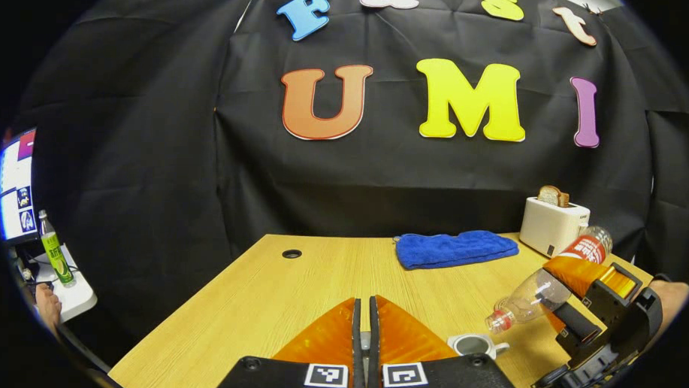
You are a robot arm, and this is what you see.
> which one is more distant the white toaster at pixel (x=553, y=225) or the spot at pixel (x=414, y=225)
The spot at pixel (x=414, y=225)
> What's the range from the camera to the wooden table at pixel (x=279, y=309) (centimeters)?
35.9 centimeters
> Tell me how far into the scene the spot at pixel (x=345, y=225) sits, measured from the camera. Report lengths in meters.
0.726 meters
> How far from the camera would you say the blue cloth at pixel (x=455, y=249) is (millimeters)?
538 millimeters
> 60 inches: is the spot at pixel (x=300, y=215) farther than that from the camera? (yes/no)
No
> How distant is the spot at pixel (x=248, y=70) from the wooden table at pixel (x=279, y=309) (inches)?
33.7 inches
